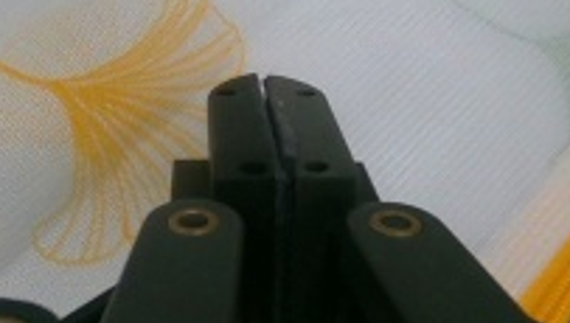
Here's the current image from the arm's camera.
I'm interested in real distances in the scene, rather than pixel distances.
Query: Point x=270, y=66 to point x=9, y=167, how far? A rough figure will do.
Result: Approximately 5 cm
Query: How much distance separates the camera from the yellow leaf at x=116, y=91? A rough figure will do.
Result: Approximately 12 cm
Query: what depth is point x=411, y=136 at
A rough figure will do.
Result: Approximately 12 cm
